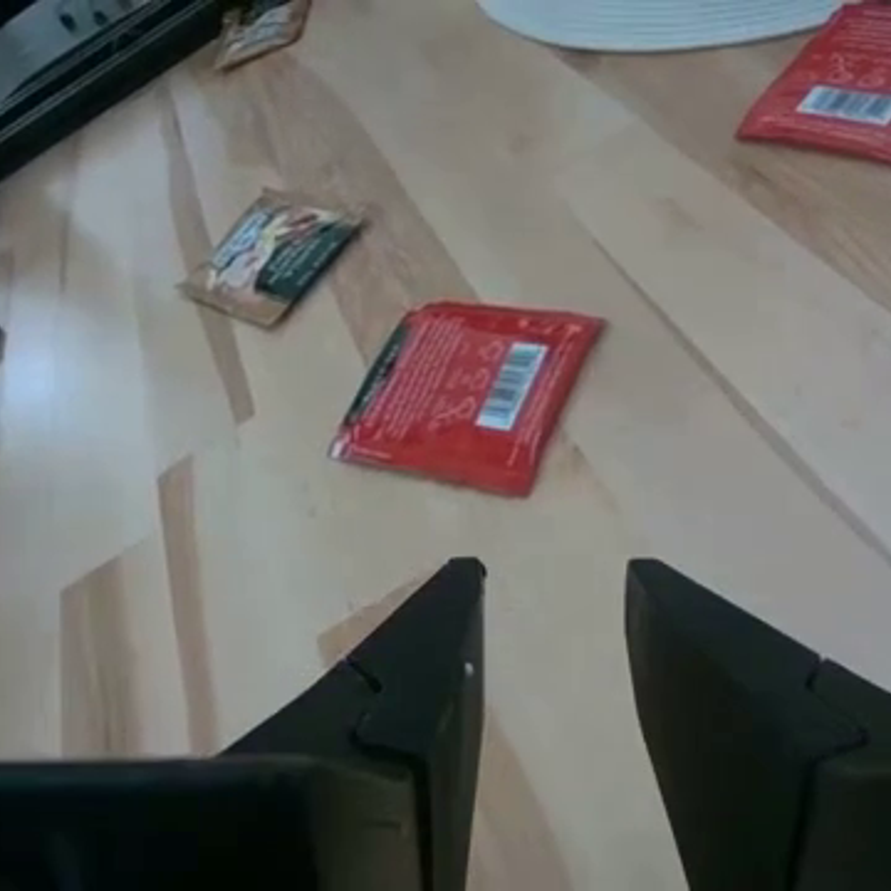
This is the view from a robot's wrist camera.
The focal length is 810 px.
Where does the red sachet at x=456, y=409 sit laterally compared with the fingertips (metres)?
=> About 0.017 metres left.
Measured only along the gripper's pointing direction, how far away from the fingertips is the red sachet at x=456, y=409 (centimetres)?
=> I'd say 13.6 centimetres.
